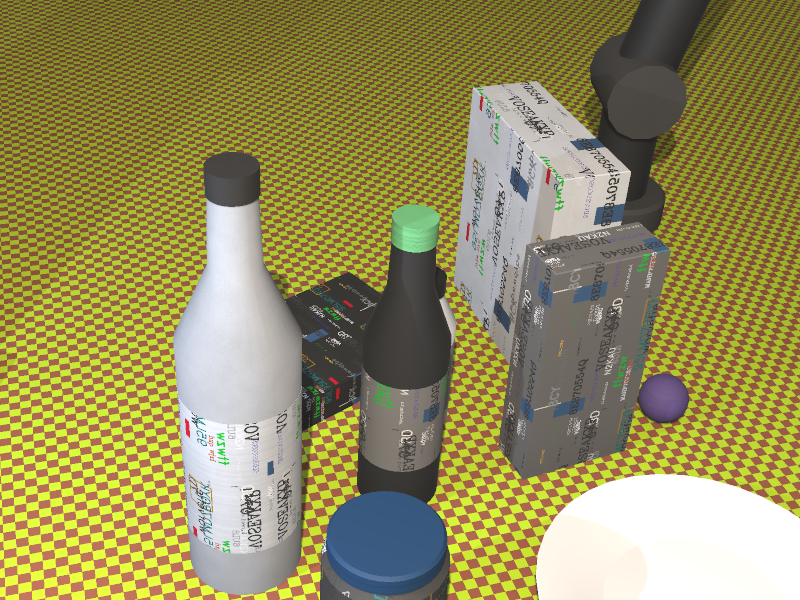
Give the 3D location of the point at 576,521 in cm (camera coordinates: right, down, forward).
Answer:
(12.4, 15.6, 78.5)

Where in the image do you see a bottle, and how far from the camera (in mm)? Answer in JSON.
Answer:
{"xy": [239, 397], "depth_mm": 640}

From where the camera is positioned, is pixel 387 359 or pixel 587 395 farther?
pixel 587 395

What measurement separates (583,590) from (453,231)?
1.546 ft

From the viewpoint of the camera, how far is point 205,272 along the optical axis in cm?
62.9

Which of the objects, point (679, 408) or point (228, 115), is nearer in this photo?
point (679, 408)

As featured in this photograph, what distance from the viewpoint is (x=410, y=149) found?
4.169ft

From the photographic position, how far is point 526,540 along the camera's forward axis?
79.1 centimetres

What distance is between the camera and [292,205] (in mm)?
1154

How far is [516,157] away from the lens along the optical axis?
0.876m

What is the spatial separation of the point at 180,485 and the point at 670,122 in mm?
576

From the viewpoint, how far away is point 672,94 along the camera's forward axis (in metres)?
1.048

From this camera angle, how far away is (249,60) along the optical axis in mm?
1451

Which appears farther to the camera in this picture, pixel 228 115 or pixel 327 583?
pixel 228 115

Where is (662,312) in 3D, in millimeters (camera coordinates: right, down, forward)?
(243, 12, 1032)

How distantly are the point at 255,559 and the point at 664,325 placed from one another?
1.538 ft

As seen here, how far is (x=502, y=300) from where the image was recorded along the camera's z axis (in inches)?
37.27

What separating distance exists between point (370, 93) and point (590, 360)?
27.02 inches
